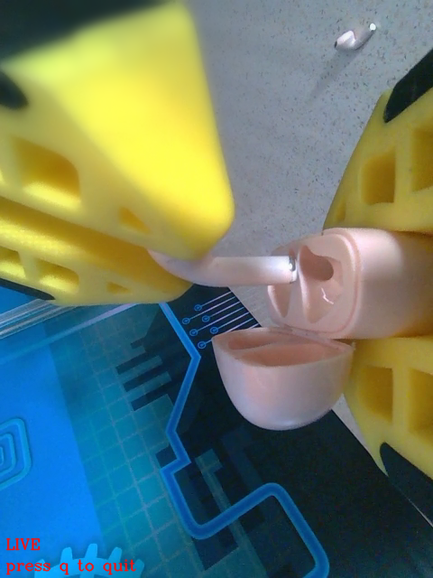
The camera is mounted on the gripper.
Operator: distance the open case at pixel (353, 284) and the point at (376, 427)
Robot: Approximately 0.03 meters.
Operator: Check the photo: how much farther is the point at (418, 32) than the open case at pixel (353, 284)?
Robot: Approximately 0.18 meters.
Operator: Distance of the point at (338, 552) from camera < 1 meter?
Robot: Yes.
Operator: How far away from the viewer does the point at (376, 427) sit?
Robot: Approximately 0.07 meters.
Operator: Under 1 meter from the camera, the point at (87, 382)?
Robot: Yes.
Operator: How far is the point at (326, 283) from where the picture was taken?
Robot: Approximately 0.07 meters.
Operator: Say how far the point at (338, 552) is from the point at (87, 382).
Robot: Approximately 0.50 meters.
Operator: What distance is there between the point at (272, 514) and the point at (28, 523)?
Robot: Approximately 0.36 meters.
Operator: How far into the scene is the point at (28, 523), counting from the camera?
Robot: Approximately 0.52 meters.
